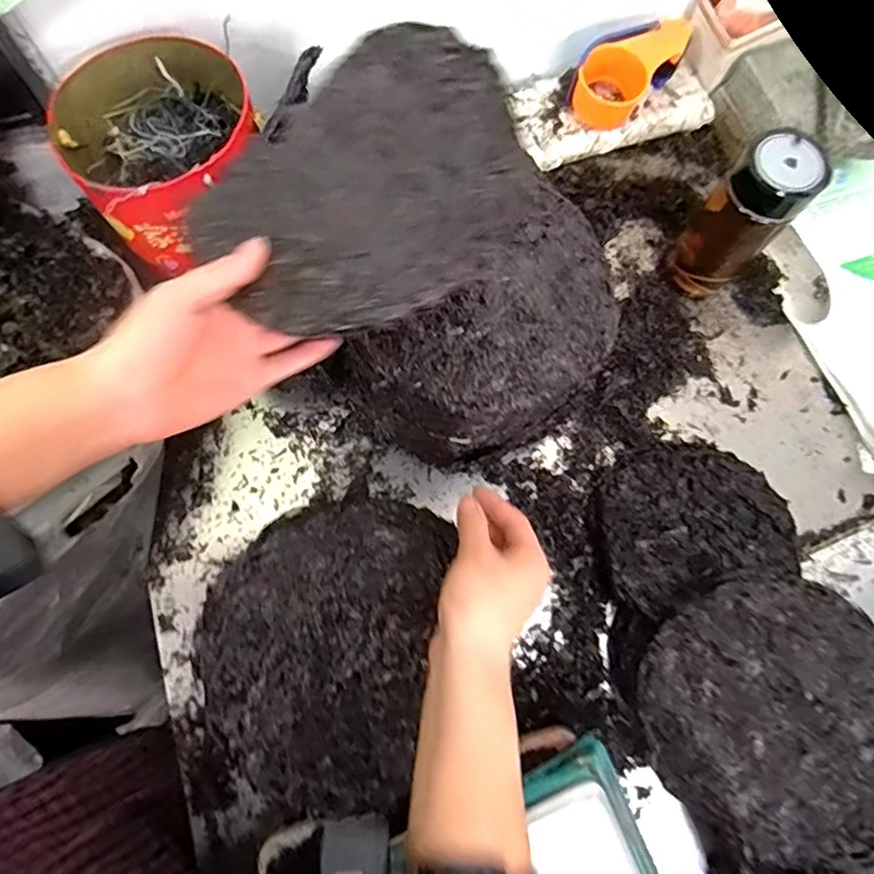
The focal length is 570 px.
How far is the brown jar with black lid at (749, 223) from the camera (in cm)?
58.5
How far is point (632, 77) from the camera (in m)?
0.637
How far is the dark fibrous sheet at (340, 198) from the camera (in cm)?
31.4
